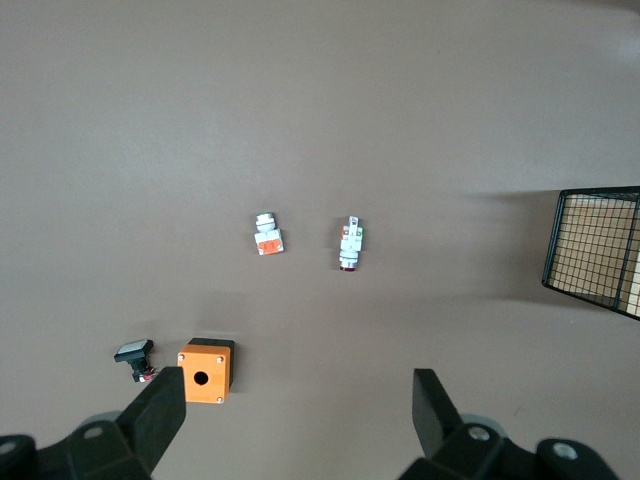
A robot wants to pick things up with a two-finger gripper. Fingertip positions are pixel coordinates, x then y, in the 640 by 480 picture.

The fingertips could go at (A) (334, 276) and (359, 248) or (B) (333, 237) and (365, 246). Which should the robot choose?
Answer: B

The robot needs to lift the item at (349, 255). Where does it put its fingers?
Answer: [[334, 239], [364, 245]]

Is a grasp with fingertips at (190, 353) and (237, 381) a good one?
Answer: No

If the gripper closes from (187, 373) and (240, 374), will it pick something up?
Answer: Yes

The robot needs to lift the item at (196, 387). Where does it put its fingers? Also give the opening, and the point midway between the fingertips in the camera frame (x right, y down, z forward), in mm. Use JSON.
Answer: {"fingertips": [[186, 371], [241, 363]], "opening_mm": 87, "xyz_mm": [-171, 193, 606]}

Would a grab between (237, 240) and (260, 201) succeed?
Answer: No

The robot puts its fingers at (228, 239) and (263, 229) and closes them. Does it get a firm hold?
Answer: No

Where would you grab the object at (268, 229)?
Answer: [[251, 236], [286, 229]]

